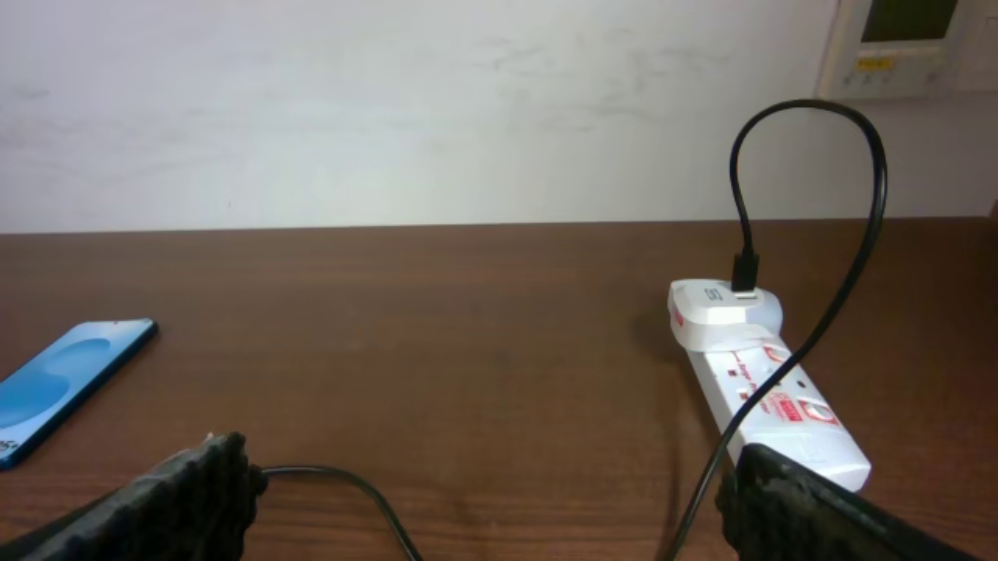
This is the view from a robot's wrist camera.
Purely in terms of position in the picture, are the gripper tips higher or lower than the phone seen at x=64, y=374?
lower

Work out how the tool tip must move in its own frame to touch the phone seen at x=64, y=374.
left by 13.0 in, down by 6.1 in and forward by 9.6 in

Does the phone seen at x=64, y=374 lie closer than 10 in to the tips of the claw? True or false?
false

